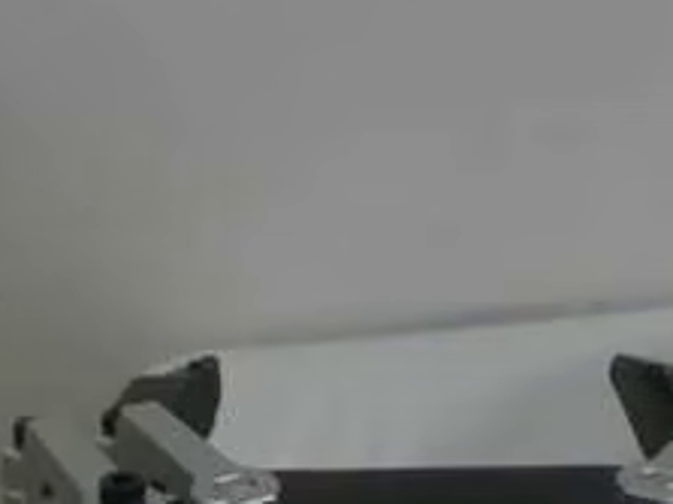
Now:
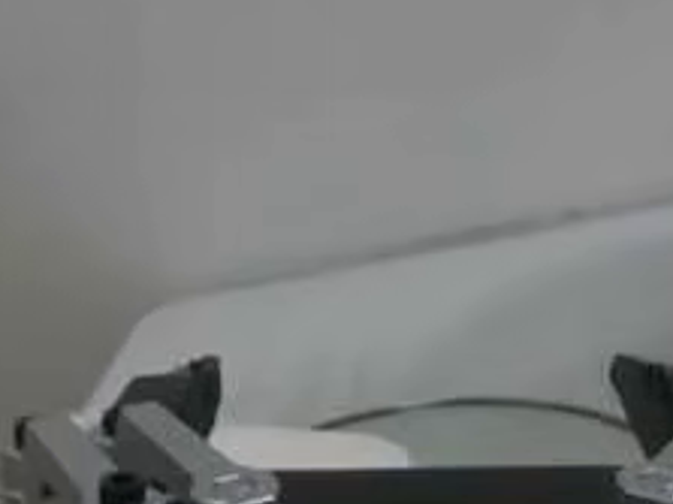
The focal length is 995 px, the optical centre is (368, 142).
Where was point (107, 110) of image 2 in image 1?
[138, 155]
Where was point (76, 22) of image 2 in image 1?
[117, 64]
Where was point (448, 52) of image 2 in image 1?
[487, 130]
